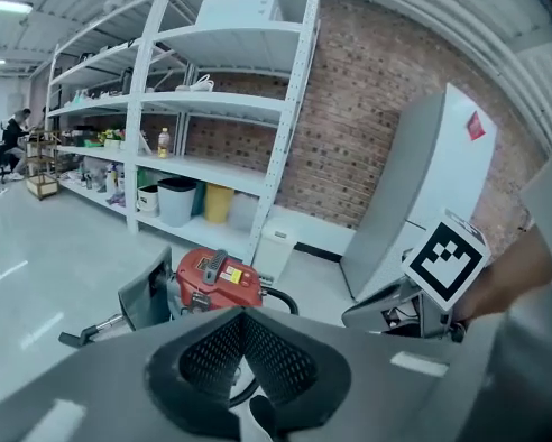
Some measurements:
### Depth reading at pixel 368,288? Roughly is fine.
About 42 inches.

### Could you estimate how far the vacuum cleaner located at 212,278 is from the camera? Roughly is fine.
Its depth is about 16 inches.

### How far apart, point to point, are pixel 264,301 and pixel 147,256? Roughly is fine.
Around 32 inches, point to point.

